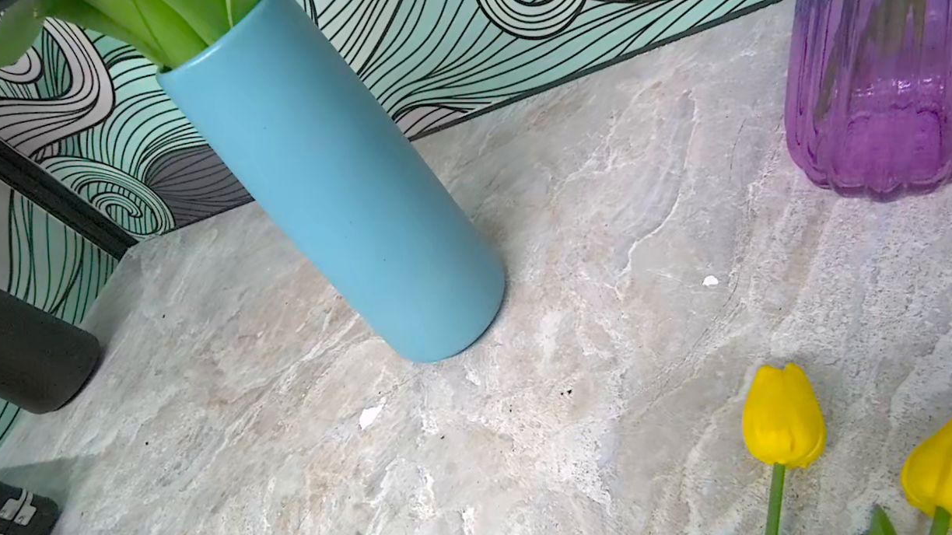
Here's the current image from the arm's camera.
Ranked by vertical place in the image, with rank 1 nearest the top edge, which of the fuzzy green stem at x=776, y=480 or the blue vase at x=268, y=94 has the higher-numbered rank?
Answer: the fuzzy green stem
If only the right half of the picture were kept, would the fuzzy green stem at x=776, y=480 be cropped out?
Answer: no
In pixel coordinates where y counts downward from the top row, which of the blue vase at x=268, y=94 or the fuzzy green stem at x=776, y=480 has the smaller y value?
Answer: the blue vase
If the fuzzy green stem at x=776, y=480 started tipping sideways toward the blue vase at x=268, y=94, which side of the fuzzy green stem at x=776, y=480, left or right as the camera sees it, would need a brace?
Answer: left
